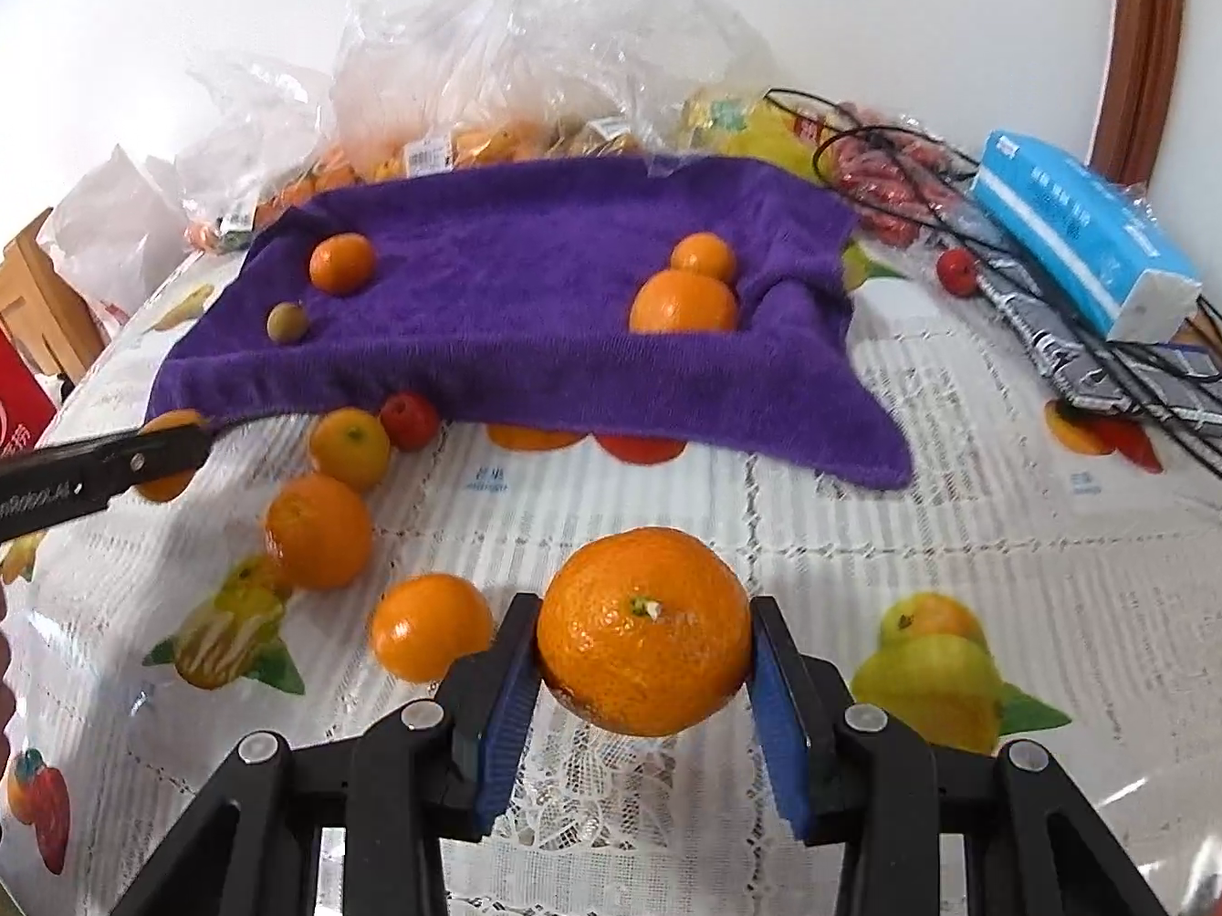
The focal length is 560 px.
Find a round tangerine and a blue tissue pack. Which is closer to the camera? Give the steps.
Round tangerine: at (645, 631), depth ≈ 9.4 cm
Blue tissue pack: at (1081, 244), depth ≈ 23.0 cm
Depths: 9.4 < 23.0
Answer: round tangerine
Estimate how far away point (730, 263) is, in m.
0.252
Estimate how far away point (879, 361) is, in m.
0.242
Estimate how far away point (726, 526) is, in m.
0.189
